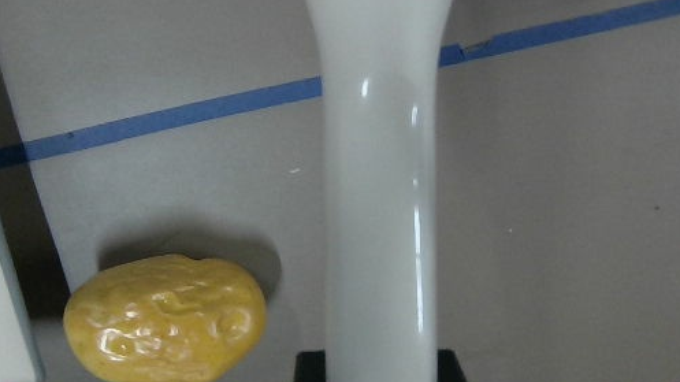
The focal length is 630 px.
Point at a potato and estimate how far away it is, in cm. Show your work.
Location: (166, 321)
Edge pixels: (63, 323), (266, 323)
Apparent size = 266 - 63 = 203 px
Physical size ≈ 9.3 cm
Depth = focal length × physical size / apparent size = 630 × 9.3 / 203 = 28.9 cm
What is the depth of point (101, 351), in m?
0.286
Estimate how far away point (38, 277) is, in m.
0.325
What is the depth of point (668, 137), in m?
0.336
